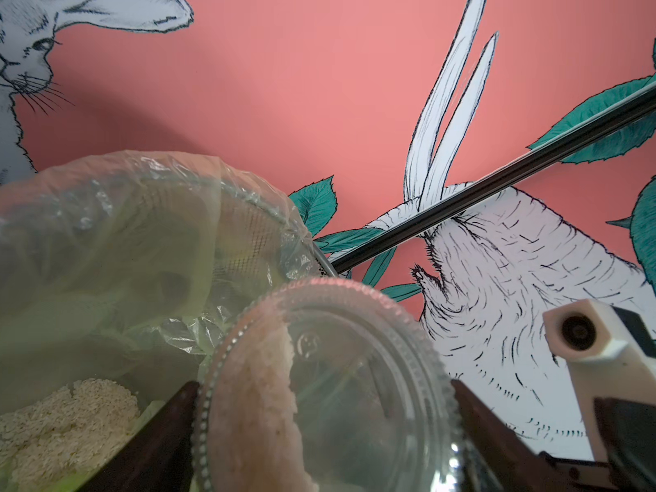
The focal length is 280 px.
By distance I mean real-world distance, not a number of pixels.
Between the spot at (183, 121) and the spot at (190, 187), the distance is 24.0 cm.
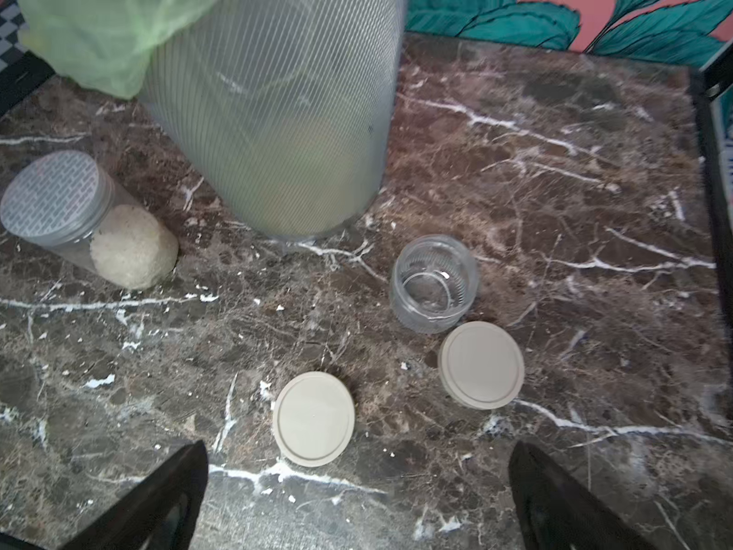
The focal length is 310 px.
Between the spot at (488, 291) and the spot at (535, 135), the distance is 22.4 cm.
